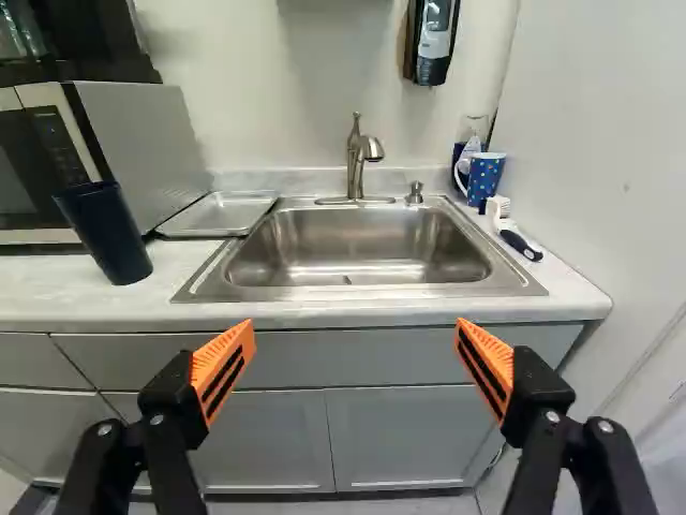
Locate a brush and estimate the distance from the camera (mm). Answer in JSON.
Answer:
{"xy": [516, 238], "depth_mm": 555}

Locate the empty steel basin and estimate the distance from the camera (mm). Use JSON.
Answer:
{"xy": [358, 255], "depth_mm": 866}

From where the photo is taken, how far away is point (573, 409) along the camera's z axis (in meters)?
0.481

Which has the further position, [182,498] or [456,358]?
[456,358]

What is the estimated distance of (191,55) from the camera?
27.97 inches

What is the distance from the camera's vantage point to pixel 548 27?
1.736 feet

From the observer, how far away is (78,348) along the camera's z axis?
438 mm

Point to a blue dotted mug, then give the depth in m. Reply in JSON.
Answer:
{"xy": [485, 178], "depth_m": 0.722}

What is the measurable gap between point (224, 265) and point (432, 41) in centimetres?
74.2

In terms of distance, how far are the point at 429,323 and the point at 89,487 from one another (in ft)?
1.328

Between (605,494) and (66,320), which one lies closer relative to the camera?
(605,494)

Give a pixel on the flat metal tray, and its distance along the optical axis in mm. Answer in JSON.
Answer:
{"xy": [221, 216], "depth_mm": 737}

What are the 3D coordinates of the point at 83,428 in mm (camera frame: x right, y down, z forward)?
(-614, 358, 557)

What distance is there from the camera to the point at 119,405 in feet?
1.699

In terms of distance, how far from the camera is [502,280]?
0.466 metres

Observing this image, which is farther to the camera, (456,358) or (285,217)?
(285,217)

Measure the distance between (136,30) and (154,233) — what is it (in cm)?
47.3

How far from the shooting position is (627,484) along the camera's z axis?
0.259 feet

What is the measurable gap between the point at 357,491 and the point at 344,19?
1431 millimetres

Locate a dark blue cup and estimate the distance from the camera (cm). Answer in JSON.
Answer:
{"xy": [107, 234], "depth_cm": 41.7}

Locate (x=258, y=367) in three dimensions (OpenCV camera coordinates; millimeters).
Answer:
(-175, 179, 470)

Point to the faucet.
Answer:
(358,161)

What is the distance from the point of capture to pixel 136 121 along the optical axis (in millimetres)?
546
